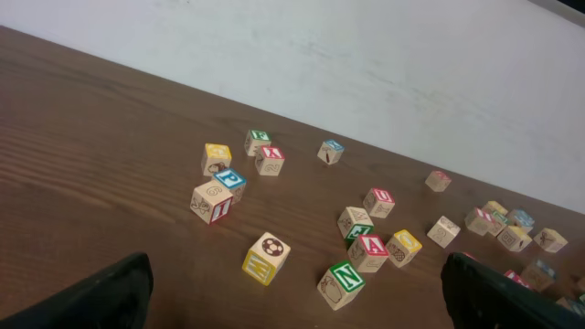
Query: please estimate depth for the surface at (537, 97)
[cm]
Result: 61.8
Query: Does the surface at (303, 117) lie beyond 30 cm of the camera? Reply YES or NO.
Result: YES
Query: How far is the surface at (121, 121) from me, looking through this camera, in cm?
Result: 40.5
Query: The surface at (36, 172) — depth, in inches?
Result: 11.4
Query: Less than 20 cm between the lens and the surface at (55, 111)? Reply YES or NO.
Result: NO
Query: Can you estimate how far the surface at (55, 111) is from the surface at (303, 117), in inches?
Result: 16.1
